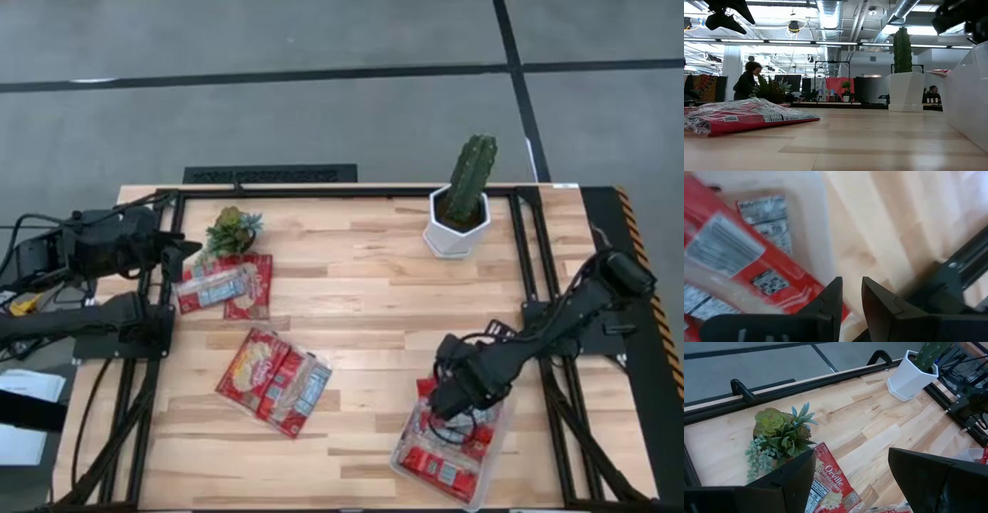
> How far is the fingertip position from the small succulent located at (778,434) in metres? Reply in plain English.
Looks like 0.210 meters.
